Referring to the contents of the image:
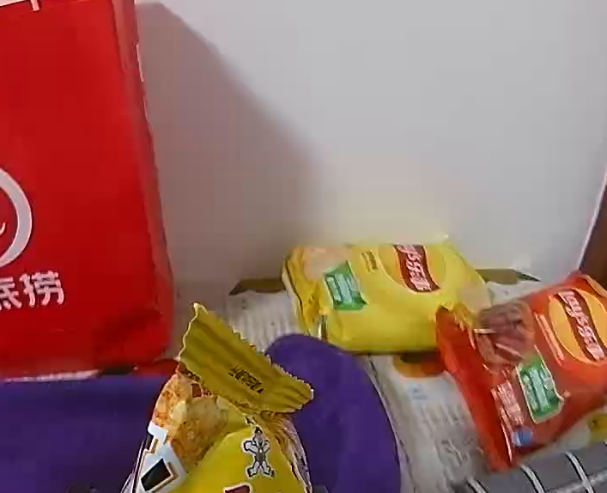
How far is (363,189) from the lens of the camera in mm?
471

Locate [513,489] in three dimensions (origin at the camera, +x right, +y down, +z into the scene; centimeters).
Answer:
(13.2, 13.5, 27.5)

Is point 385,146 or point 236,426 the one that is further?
point 385,146

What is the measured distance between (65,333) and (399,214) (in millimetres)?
311

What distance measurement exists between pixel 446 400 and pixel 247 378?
0.309 meters

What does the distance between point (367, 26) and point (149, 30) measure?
16.3 centimetres

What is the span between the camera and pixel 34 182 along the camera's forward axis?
281 mm

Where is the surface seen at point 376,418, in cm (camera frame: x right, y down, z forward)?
(4.5, 9.9, 30.1)

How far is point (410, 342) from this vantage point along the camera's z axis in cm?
40.2

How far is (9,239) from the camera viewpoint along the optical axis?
296mm

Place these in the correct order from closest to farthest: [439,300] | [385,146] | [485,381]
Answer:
[485,381]
[439,300]
[385,146]

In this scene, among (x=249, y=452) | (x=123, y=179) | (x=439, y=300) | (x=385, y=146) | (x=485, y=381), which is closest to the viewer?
(x=249, y=452)

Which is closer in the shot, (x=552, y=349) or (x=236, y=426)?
(x=236, y=426)

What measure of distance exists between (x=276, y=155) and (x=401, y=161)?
111 mm

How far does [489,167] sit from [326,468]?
0.324 meters

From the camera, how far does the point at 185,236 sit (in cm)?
45.9

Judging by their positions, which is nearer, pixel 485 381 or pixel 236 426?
pixel 236 426

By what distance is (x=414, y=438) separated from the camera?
341mm

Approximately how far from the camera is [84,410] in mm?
319

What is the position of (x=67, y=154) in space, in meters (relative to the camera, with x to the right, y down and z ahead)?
(-0.130, -0.057, 0.278)

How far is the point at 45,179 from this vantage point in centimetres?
28.2

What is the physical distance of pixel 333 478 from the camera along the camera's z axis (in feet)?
0.956

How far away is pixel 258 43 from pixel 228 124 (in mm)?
71
